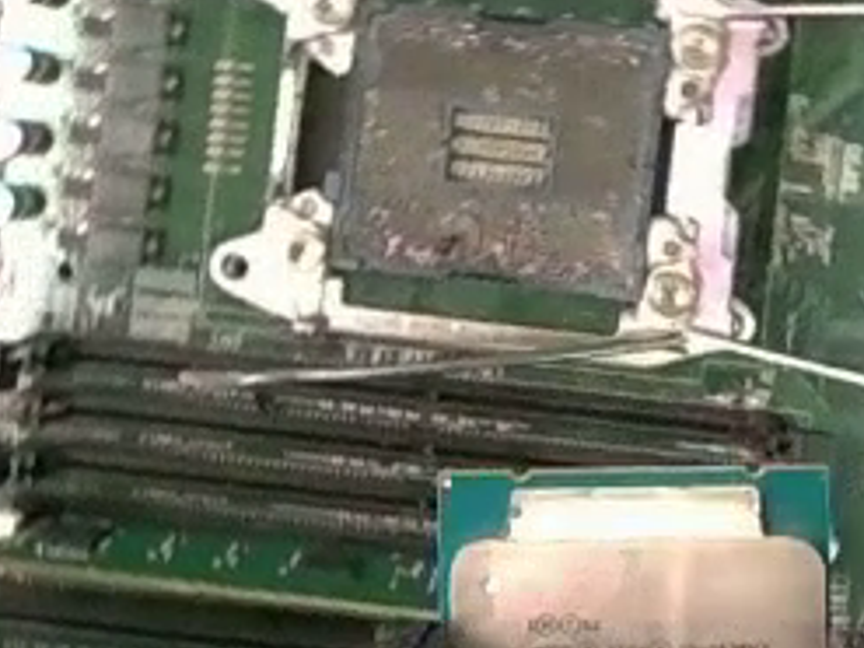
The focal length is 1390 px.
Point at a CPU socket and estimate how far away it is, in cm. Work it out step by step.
Pixel: (512, 131)
Edge pixels: (278, 123), (730, 174)
Size in the image = √((730 − 278)² + (174 − 123)²) = 455 px
Physical size ≈ 8.4 cm
Depth = focal length × physical size ÷ size in the image = 1390 × 8.4 ÷ 455 = 25.7 cm
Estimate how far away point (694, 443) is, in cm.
25.8
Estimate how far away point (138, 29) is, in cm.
25.5
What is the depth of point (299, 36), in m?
0.26
